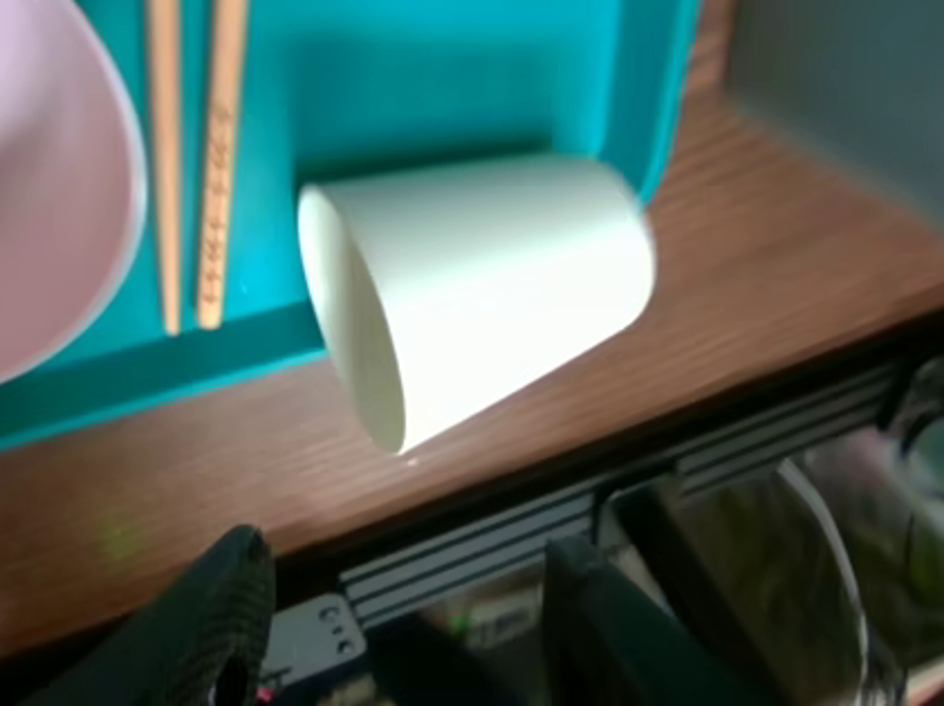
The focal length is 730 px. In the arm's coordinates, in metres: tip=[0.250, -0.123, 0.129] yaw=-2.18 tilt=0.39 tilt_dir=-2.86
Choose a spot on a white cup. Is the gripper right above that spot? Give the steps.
White cup: at (480, 261)
Going straight down, the gripper lands at: (254, 119)
Error right in the picture ~ 0.043 m
Error up in the picture ~ -0.014 m
Picture right, in the arm's axes = (cos(yaw), sin(yaw)) = (cos(-2.18), sin(-2.18)) = (-0.572, -0.820)
Picture up, in the arm's axes = (-sin(yaw), cos(yaw)) = (0.820, -0.572)
Move = error right * picture right + error up * picture up = 0.043 * (-0.572, -0.820) + (-0.014) * (0.820, -0.572) = (-0.036, -0.027) m
Goal = tip + move = (0.250, -0.123) + (-0.036, -0.027) = (0.214, -0.150) m
Distance to move = sqrt((-0.036)**2 + (-0.027)**2) = 0.045 m
Lined up (within 0.02 m)? 0.045 >= 0.02, so no
